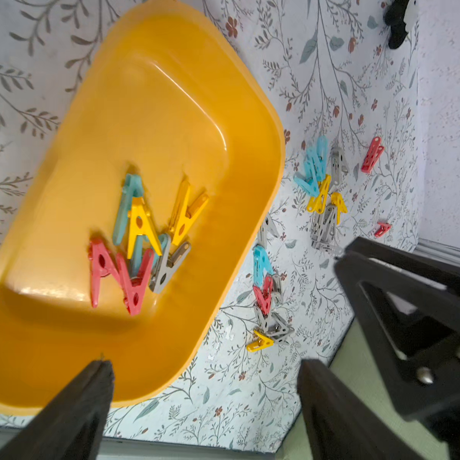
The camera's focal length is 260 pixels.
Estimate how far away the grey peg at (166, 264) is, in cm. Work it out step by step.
True size ≈ 5.2 cm
Edges: (150, 288), (183, 242)
Apparent size = √((183 - 150)² + (288 - 242)²) = 57 px
Depth = focal length × true size / apparent size = 260 × 5.2 / 57 = 23.7 cm
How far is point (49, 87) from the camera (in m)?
0.16
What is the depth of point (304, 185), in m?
0.35
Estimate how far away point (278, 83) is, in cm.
27.8
